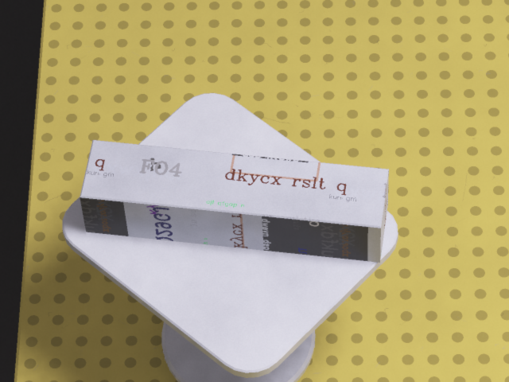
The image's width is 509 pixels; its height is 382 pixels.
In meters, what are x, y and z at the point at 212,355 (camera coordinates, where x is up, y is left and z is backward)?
(-0.094, 0.024, -1.281)

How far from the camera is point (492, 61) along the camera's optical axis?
5.111 ft

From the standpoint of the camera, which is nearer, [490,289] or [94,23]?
[490,289]

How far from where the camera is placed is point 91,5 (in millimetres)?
1599

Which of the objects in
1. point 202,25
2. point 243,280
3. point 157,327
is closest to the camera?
point 243,280

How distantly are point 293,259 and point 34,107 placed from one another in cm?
105.7

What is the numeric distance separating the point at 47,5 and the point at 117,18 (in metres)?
0.053

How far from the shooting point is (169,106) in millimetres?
1547

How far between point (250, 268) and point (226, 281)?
1.7cm

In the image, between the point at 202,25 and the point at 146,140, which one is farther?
the point at 202,25

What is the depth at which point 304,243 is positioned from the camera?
1304 mm

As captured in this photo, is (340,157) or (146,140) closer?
(146,140)

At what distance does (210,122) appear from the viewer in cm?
137.1

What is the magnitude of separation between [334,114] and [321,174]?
24.3 centimetres

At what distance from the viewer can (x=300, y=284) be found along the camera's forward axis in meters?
1.304

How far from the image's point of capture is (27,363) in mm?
1436

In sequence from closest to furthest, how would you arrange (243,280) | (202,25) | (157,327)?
(243,280), (157,327), (202,25)

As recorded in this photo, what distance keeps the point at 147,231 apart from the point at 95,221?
0.031 meters

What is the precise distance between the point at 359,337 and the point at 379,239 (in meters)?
0.164

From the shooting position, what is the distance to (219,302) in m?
1.299

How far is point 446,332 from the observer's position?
56.61 inches

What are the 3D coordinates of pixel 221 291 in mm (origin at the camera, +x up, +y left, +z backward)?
(-59, 19, -1303)

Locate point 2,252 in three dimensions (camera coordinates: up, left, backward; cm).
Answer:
(-6.2, 25.2, -223.3)
